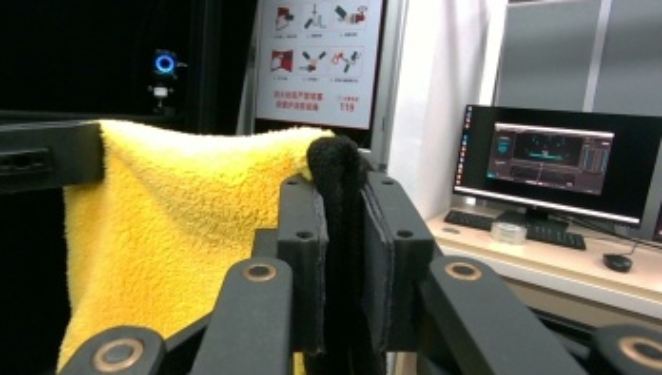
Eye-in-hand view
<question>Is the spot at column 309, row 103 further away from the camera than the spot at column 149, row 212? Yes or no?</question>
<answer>yes</answer>
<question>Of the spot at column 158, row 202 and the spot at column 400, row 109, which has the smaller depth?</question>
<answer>the spot at column 158, row 202</answer>
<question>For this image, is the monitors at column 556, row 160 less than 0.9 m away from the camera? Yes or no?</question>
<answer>no</answer>
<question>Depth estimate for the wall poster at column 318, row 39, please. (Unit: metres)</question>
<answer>1.47 m</answer>
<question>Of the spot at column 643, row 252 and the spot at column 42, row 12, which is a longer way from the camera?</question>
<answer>the spot at column 643, row 252</answer>
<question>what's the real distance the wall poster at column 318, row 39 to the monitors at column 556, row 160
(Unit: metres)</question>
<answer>0.94 m</answer>
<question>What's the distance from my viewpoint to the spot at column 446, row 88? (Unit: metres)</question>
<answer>1.44 m</answer>
